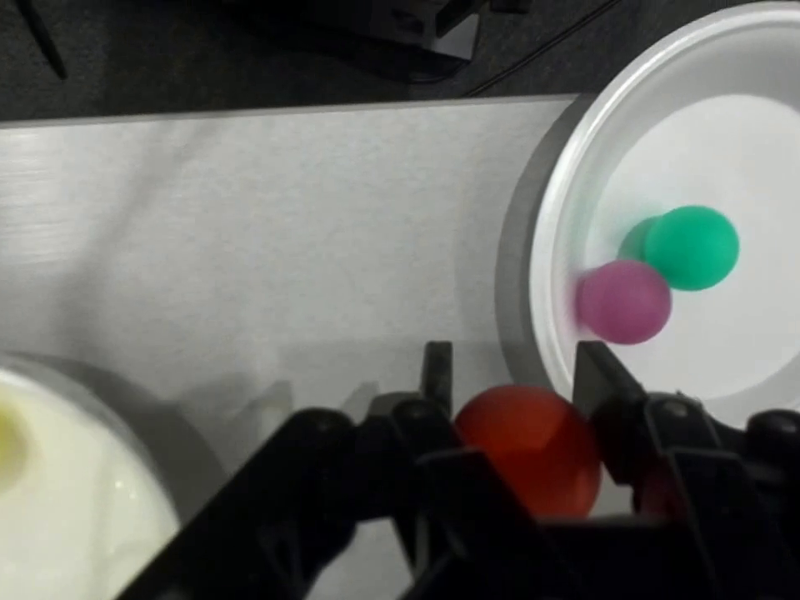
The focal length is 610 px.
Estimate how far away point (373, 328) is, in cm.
28.6
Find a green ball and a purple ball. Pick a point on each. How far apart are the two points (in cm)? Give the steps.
Green ball: at (692, 248), depth ≈ 27.5 cm
Purple ball: at (624, 302), depth ≈ 26.9 cm
Difference in the image plane ≈ 4.1 cm
Depth difference = 27.5 − 26.9 = 0.6 cm
Straight-line distance = √(difference in the image plane² + depth difference²) = √(4.1² + 0.6²) = 4.1 cm
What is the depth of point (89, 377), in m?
0.26
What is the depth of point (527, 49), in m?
1.07
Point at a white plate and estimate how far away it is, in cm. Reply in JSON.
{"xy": [769, 184], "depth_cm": 31.0}
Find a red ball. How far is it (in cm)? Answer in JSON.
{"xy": [537, 453], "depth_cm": 14.9}
